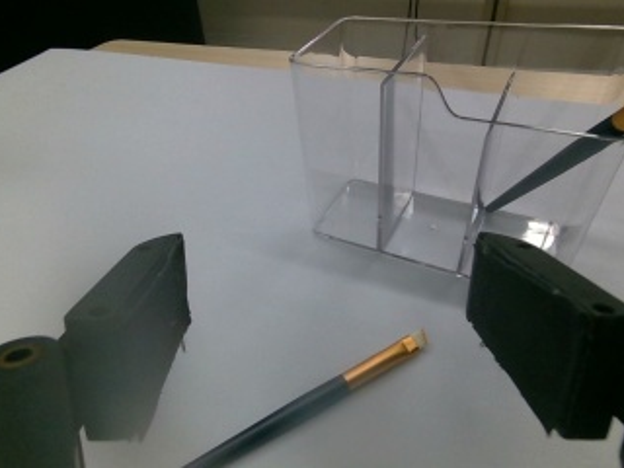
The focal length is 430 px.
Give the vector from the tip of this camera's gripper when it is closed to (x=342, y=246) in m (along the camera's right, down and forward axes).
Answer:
(0.013, 0.001, 0.122)

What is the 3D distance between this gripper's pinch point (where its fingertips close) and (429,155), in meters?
0.085

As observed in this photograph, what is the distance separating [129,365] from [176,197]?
228 mm

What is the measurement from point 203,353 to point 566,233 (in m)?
0.159

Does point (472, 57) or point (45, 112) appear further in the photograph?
point (45, 112)

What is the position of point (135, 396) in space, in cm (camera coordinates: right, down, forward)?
(-3.0, 2.7, 7.0)

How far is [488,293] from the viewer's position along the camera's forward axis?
91 millimetres

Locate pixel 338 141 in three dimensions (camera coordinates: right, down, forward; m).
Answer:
(0.012, -0.042, 0.194)

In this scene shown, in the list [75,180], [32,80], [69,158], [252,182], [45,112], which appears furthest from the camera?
[32,80]

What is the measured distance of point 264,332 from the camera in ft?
0.644

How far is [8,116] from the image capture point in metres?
0.413

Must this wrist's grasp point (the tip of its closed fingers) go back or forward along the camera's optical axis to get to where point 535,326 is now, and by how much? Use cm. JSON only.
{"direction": "back", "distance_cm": 3.4}

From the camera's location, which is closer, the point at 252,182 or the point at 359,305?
the point at 359,305

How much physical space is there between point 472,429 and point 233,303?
0.387 feet

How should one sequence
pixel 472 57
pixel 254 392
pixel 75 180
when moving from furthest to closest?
pixel 75 180, pixel 472 57, pixel 254 392

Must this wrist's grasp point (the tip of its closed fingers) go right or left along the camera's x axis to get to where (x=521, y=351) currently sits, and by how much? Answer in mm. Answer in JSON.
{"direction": "right", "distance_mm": 37}

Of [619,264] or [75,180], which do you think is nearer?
[619,264]

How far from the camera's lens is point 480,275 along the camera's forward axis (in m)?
0.094

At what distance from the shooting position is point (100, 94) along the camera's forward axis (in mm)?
428

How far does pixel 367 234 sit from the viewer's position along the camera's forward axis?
0.730ft

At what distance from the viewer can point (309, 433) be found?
0.161 meters

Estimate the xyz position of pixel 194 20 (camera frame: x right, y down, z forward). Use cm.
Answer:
(-37.6, -68.1, 132.3)

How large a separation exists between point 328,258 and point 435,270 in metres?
0.055

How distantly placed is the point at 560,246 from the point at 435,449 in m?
0.093

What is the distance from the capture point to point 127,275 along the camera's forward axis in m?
0.076

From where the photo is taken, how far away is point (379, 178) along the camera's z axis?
0.637 ft

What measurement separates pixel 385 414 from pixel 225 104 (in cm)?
30.6
